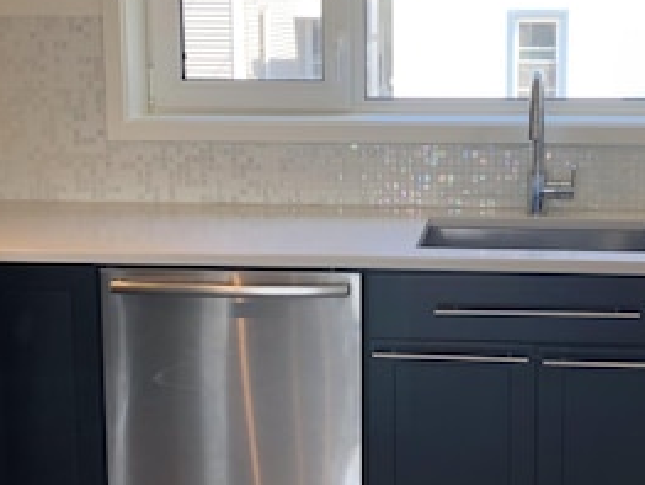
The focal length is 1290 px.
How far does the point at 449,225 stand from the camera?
10.8 ft

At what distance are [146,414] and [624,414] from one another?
3.58 ft

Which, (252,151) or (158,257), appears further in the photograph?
(252,151)

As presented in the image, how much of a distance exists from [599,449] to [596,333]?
27cm

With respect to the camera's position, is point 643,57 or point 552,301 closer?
point 552,301

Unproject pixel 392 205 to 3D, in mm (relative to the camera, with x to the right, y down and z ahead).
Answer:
(190, -100, 3473)

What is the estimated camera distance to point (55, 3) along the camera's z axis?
352 centimetres

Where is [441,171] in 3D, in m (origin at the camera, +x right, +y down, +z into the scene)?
(0.32, -0.19, 3.44)

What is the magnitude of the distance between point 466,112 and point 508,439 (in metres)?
1.02

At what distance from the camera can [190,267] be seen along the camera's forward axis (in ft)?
9.63

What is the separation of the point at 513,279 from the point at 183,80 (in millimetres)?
1259

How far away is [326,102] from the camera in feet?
11.8

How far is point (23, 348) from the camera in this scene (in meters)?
3.06

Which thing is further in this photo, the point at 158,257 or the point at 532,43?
the point at 532,43

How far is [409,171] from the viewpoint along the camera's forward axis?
3.46m

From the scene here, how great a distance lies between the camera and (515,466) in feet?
9.59

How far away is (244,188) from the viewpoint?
3533 mm

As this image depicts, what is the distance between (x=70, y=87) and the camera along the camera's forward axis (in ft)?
11.7

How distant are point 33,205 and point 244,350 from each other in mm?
923

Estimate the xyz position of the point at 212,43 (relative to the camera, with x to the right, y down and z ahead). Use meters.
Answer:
(-0.30, -0.56, 3.63)

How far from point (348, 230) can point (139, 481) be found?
77 centimetres
